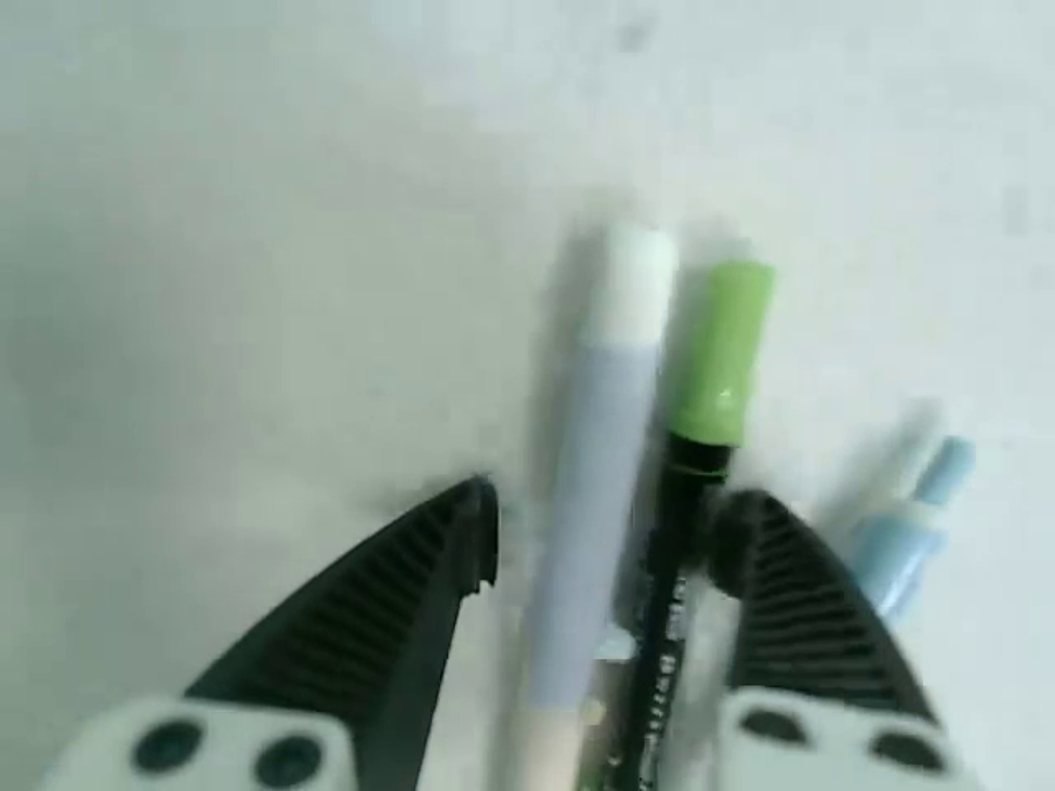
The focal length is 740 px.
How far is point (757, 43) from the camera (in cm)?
9.9
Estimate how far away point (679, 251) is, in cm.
11.1
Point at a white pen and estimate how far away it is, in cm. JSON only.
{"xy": [602, 412], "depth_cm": 11.3}
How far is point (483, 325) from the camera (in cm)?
11.7
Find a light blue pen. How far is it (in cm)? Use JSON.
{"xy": [907, 518], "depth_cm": 12.2}
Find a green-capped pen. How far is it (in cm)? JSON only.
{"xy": [712, 355], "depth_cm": 11.4}
